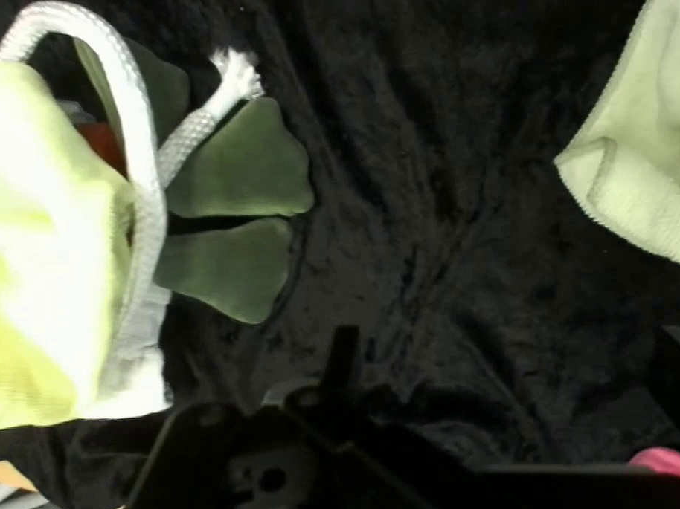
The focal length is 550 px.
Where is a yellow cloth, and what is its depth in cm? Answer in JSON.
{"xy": [27, 195], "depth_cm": 25.3}
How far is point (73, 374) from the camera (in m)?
0.297
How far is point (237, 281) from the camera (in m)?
0.307
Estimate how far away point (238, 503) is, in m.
0.107
